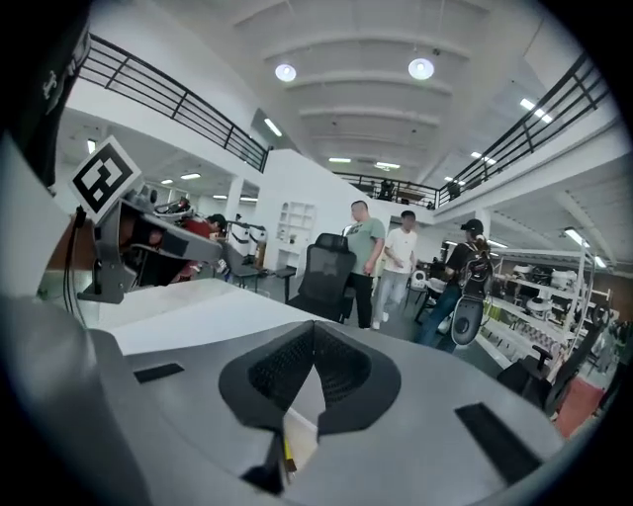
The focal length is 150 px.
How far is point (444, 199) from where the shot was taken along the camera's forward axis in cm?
428.3

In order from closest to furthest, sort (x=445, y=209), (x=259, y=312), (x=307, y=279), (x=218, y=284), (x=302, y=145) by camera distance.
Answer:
(x=259, y=312) → (x=218, y=284) → (x=307, y=279) → (x=445, y=209) → (x=302, y=145)

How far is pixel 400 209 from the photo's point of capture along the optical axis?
15.284 feet

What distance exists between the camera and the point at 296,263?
4.151 m

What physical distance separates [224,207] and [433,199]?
8656 mm

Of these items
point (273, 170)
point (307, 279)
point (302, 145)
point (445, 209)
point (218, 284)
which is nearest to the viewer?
point (218, 284)

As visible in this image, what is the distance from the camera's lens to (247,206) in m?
6.178

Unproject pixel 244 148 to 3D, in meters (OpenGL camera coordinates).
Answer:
(-2.064, 2.895, -3.554)

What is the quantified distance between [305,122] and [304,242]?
18.624 feet

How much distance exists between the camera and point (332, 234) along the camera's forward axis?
147.5 cm

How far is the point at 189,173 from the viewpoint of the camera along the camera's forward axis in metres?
3.472

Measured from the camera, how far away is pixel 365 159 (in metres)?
7.077

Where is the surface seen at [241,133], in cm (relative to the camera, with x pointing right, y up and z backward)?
(-210.6, 325.4, -330.5)

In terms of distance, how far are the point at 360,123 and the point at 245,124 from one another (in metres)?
4.336

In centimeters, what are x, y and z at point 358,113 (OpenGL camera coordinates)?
(155.6, 512.0, -432.1)

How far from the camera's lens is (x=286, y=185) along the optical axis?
4.121m

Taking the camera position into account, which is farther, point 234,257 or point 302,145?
point 302,145

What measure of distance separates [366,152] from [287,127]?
13.141 feet

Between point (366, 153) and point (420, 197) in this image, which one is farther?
point (366, 153)

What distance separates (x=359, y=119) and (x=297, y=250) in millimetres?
5624

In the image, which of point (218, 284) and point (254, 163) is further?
point (254, 163)

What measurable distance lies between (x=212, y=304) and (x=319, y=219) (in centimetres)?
355.5

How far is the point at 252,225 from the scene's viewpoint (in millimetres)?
3732
